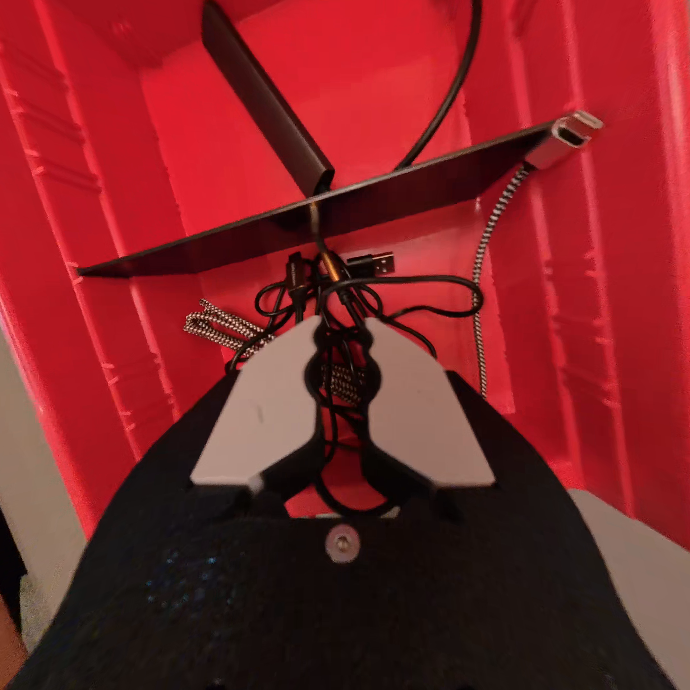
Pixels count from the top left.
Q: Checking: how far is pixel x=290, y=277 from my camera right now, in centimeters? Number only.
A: 16
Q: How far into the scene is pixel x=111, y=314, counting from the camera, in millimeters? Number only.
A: 138
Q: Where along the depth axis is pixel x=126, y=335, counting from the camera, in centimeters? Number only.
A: 14
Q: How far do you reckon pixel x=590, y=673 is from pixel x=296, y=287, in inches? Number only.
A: 6
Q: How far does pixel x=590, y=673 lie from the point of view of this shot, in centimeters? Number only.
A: 4
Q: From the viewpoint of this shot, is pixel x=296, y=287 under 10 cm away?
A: no
